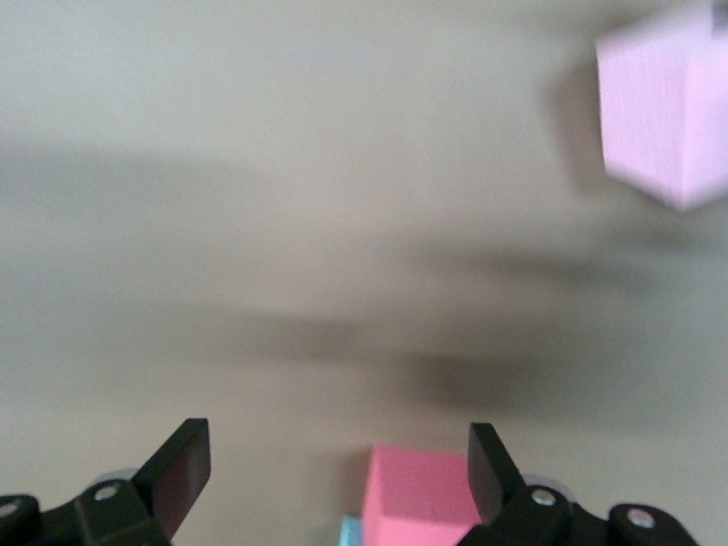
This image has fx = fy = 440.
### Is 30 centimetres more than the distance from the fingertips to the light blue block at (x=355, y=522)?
yes

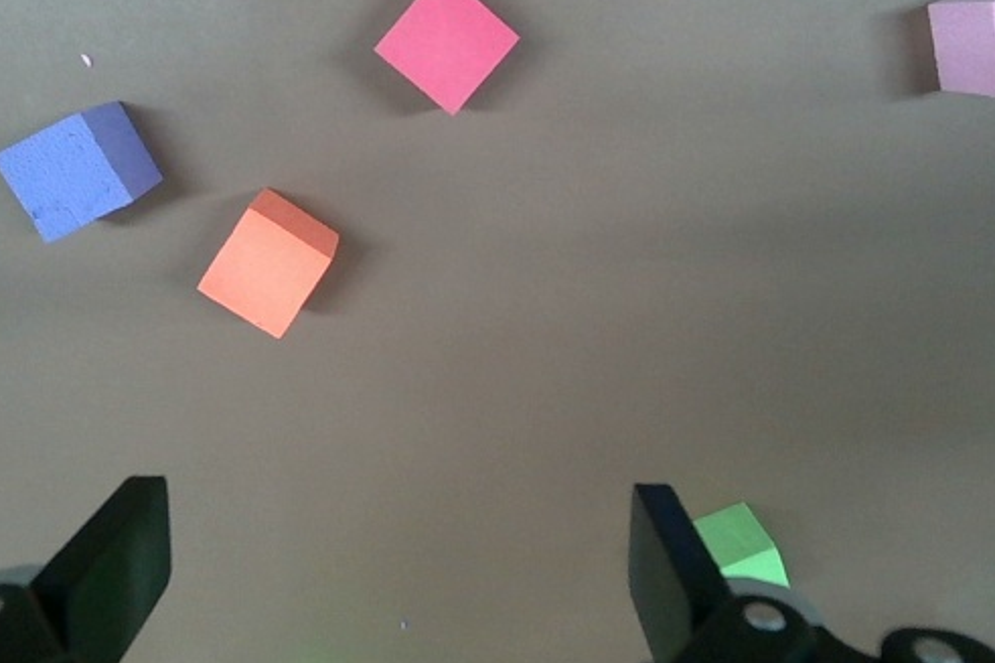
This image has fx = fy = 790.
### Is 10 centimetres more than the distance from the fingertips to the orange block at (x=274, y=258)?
no

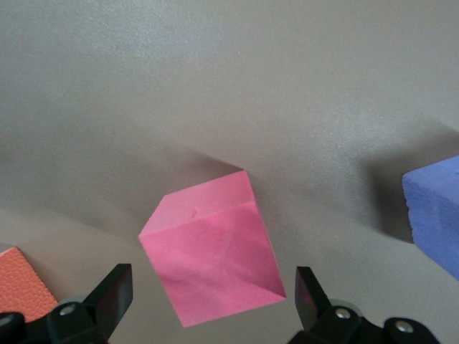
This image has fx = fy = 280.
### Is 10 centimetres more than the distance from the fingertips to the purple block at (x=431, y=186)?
no

